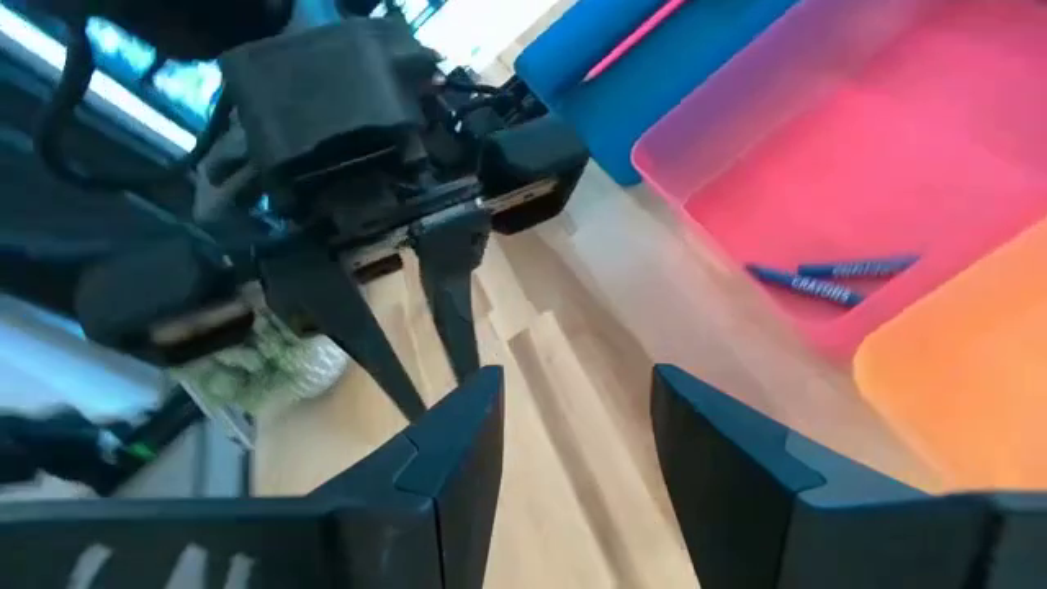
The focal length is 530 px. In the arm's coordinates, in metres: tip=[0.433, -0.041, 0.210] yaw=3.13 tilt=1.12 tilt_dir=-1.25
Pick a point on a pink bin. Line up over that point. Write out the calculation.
Pink bin: at (853, 149)
Spot straight below the gripper: (812, 565)
Error right in the image ≈ 0.098 m
Error up in the image ≈ 0.233 m
Image right, in the arm's axes = (cos(yaw), sin(yaw)) = (cos(3.13), sin(3.13)) = (-1.000, 0.012)
Image up, in the arm's axes = (-sin(yaw), cos(yaw)) = (-0.012, -1.000)
Move = error right · image right + error up · image up = 0.098 · (-1.000, 0.012) + 0.233 · (-0.012, -1.000) = (-0.101, -0.232) m
Target = tip + move = (0.433, -0.041) + (-0.101, -0.232) = (0.332, -0.273) m
Length of the move = √((-0.101)² + (-0.232)²) = 0.253 m
Lined up already (within 0.02 m)? 0.253 ≥ 0.02, so no
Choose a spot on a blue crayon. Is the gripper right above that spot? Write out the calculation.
Blue crayon: at (805, 285)
Spot straight below the gripper: (812, 565)
Error right in the image ≈ 0.042 m
Error up in the image ≈ 0.145 m
Image right, in the arm's axes = (cos(yaw), sin(yaw)) = (cos(3.13), sin(3.13)) = (-1.000, 0.012)
Image up, in the arm's axes = (-sin(yaw), cos(yaw)) = (-0.012, -1.000)
Move = error right · image right + error up · image up = 0.042 · (-1.000, 0.012) + 0.145 · (-0.012, -1.000) = (-0.044, -0.144) m
Target = tip + move = (0.433, -0.041) + (-0.044, -0.144) = (0.389, -0.185) m
Length of the move = √((-0.044)² + (-0.144)²) = 0.151 m
Lined up (within 0.02 m)? 0.151 ≥ 0.02, so no
